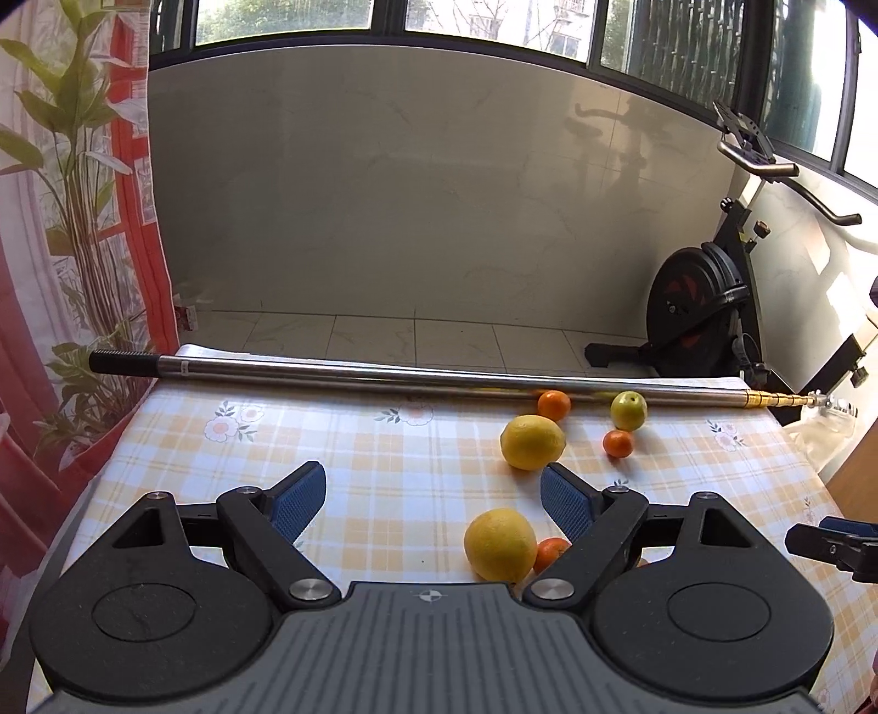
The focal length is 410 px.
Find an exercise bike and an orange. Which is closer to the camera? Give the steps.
Exercise bike: at (702, 306), depth ≈ 108.4 cm
Orange: at (553, 405), depth ≈ 44.9 cm
Comparison: 44.9 < 108.4
Closer: orange
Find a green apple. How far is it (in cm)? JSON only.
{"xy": [629, 405], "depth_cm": 44.2}
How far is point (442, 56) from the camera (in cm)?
98.0
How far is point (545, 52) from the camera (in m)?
1.078
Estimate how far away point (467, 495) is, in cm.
37.1
